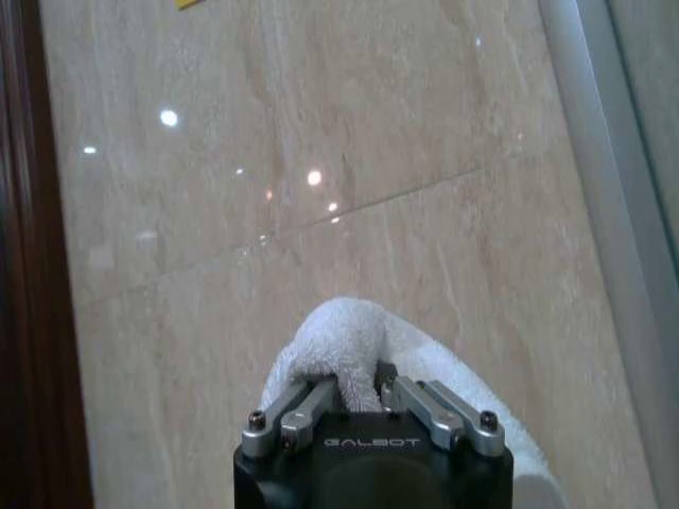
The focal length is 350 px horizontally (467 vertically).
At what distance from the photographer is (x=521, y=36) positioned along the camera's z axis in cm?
35.3

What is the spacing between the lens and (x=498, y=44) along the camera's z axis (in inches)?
13.99

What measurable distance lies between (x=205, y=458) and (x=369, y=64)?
36.6cm

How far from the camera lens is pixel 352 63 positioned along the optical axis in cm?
37.3

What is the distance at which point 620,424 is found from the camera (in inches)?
12.61

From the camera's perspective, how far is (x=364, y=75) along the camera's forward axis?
1.218 feet

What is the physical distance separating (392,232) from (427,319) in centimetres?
7.5

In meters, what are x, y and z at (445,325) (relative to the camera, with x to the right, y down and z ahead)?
(0.100, 0.049, 0.347)

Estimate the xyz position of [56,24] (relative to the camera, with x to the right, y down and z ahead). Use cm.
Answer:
(-35.7, -21.8, 42.8)

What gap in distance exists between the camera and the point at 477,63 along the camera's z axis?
1.171 ft

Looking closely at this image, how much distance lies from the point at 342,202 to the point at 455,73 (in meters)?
0.154

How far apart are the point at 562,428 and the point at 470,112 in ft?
0.812

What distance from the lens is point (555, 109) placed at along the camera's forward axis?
13.60 inches

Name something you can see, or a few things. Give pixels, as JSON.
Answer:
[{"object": "towel", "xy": [340, 338]}]

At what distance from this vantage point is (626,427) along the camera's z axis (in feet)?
1.049
